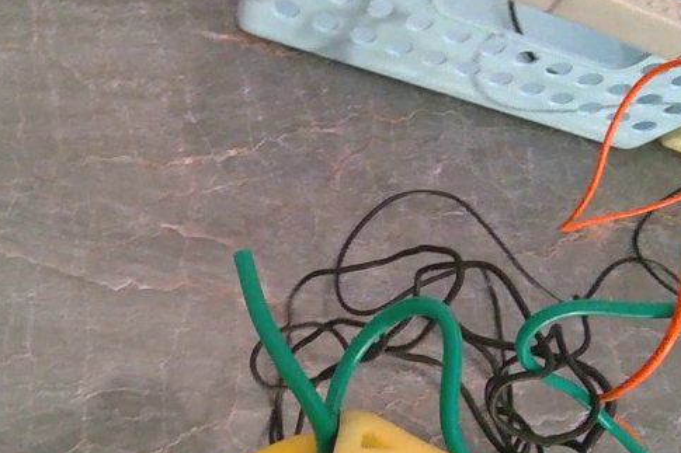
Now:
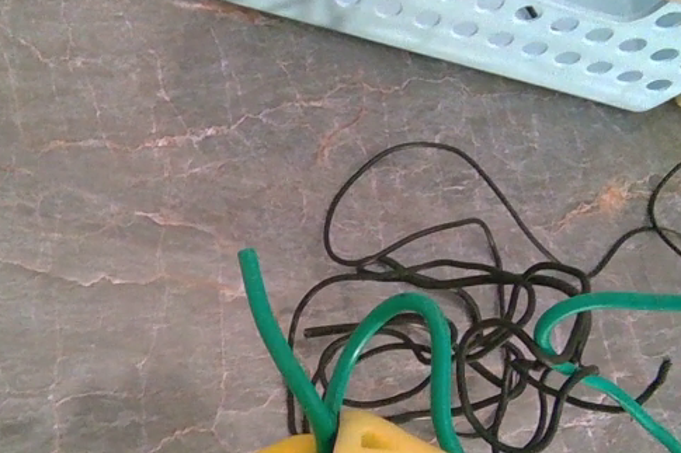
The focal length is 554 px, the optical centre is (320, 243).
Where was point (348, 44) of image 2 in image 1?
[361, 76]
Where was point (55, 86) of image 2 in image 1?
[93, 105]
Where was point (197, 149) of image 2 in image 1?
[220, 168]
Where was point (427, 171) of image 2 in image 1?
[430, 197]
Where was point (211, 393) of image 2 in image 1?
[226, 394]
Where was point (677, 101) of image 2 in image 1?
[661, 141]
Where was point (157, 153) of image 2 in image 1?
[184, 171]
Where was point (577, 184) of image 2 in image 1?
[567, 214]
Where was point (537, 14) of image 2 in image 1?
[535, 59]
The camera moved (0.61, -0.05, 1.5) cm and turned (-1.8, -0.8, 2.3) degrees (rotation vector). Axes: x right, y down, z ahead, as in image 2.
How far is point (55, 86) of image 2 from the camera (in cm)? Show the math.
Same point in image 1: (93, 105)
Lens distortion: small
Corrected for the turn = (93, 105) rotated by (1.8, 0.8, -2.3) degrees = (94, 96)
Shift in x = 94 - 55 = 39 px
Pixels from centre = 94 - 320 = -226 px
Depth = (focal length * move right - pixels from centre * move ahead) / shift = (554 * 0.61 - (-226) * 1.5) / 39 = (337.94 - (-339)) / 39 = 676.94 / 39 = 17.4 cm
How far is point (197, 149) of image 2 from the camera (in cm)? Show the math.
Same point in image 1: (220, 168)
Lens distortion: small
Corrected for the turn = (220, 168) rotated by (1.8, 0.8, -2.3) degrees = (224, 154)
Shift in x = 224 - 197 = 27 px
Pixels from centre = 224 - 320 = -96 px
Depth = (focal length * move right - pixels from centre * move ahead) / shift = (554 * 0.61 - (-96) * 1.5) / 27 = (337.94 - (-144)) / 27 = 481.94 / 27 = 17.8 cm
